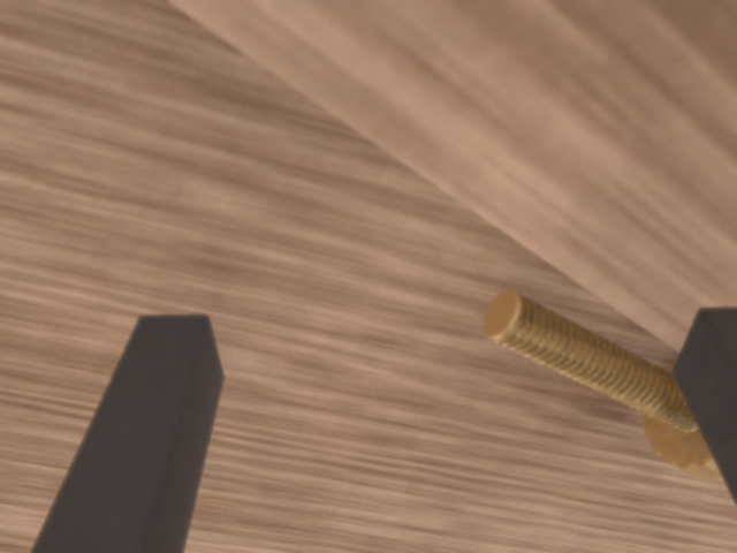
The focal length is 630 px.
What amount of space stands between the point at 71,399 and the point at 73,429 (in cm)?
1.0

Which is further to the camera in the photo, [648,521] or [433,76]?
[648,521]

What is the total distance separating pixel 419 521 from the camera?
150 mm

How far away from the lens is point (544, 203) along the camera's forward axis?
0.089 metres

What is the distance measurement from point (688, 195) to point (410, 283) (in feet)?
0.137

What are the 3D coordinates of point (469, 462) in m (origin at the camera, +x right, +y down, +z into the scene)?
(0.021, 0.039, 0.133)

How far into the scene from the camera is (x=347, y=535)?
0.509ft

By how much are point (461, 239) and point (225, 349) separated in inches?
1.83

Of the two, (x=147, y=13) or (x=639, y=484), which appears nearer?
(x=147, y=13)

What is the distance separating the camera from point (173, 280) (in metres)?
0.101

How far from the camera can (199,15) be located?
0.073 meters

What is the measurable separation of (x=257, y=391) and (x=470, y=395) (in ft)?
0.131

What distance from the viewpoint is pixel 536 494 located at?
0.464ft

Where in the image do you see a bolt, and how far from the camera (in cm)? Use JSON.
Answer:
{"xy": [605, 376], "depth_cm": 9.4}

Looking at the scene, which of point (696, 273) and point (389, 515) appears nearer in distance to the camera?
point (696, 273)

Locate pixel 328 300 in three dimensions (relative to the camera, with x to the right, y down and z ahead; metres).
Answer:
(-0.006, 0.004, 0.103)

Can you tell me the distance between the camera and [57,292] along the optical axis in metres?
0.103

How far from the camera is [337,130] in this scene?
0.083 metres
